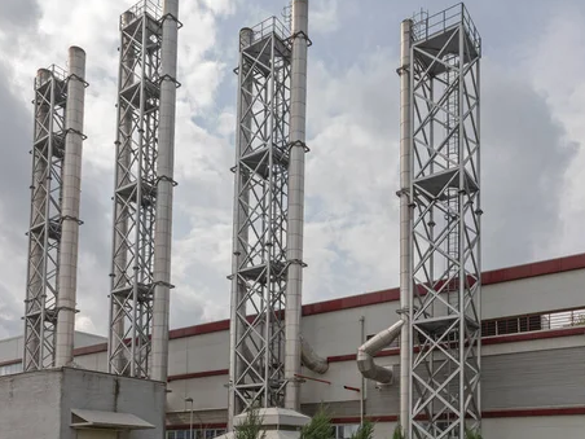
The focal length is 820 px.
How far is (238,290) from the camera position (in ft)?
177

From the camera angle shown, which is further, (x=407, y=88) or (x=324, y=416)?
(x=407, y=88)

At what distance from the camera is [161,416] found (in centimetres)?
3355

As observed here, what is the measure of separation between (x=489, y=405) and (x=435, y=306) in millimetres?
6241

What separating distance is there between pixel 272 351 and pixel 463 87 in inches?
801

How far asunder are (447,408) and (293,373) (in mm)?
10595

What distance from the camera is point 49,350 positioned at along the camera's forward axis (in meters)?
65.9

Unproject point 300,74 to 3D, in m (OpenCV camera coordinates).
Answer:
(0.56, -9.72, 55.24)

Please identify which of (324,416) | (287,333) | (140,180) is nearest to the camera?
(324,416)

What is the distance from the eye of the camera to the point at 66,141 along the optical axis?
66.4 meters

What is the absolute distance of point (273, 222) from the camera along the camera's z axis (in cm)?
5465

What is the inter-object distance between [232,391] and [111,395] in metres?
21.1

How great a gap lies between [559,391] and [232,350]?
2098 cm

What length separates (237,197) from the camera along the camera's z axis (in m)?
55.7

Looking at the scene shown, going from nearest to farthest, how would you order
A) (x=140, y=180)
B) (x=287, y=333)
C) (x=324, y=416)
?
(x=324, y=416) < (x=287, y=333) < (x=140, y=180)

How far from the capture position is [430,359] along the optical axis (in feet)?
144

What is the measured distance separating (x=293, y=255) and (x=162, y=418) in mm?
19994

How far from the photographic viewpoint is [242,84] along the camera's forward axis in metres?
58.1

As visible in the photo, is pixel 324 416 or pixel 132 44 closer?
pixel 324 416

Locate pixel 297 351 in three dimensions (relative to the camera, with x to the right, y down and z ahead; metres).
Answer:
(0.27, 7.96, 49.64)

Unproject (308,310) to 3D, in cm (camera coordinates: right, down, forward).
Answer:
(104, 584, 5309)

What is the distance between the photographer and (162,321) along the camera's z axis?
187 ft

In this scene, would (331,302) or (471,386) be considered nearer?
(471,386)
